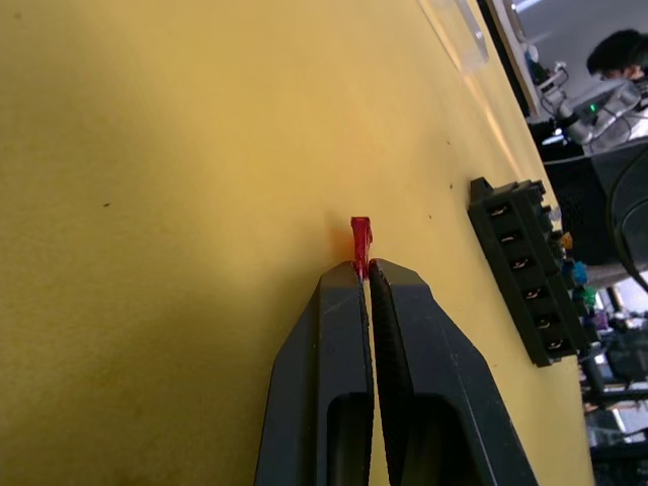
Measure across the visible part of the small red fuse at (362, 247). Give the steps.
Actual size ≈ 1.6 cm
Endpoints: (360, 217), (366, 278)
Size in the image = √((366 − 360)² + (278 − 217)²) = 61 px
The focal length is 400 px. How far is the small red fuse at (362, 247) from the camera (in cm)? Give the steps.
Depth = focal length × actual size / size in the image = 400 × 1.6 / 61 = 10.5 cm
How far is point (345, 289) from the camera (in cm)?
8.2
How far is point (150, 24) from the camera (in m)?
0.082
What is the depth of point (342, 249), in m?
0.108
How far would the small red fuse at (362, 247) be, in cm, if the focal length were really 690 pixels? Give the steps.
Depth = focal length × actual size / size in the image = 690 × 1.6 / 61 = 18.1 cm
